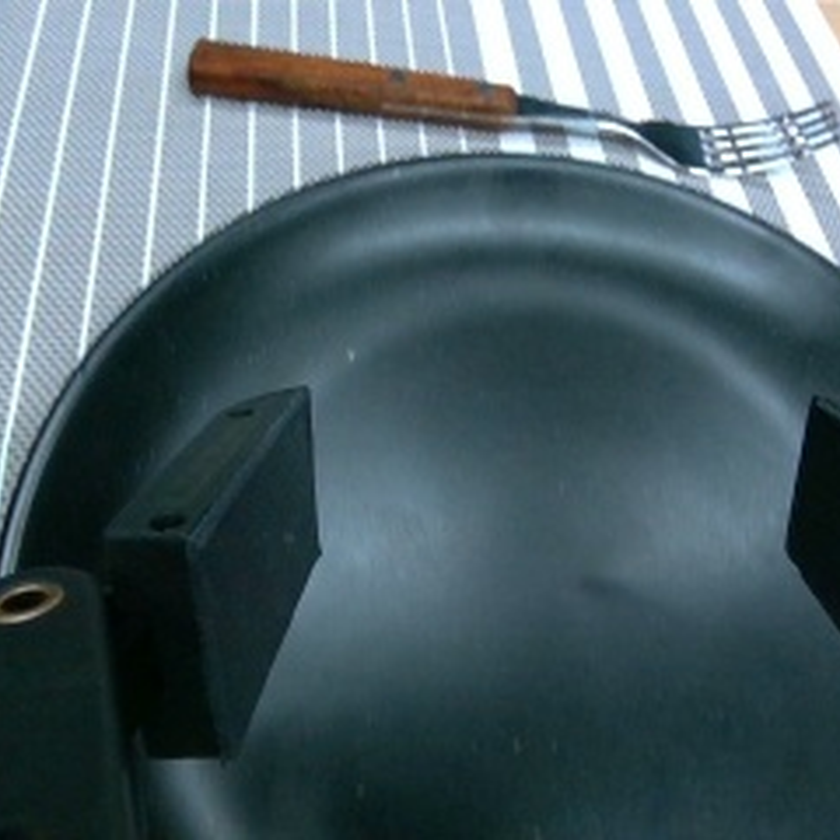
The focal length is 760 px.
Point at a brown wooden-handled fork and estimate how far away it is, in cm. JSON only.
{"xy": [236, 71], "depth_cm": 22.2}
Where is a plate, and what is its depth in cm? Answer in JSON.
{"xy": [572, 670], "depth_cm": 15.7}
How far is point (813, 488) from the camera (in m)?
0.10
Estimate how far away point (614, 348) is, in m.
0.20
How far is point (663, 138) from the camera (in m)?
0.25
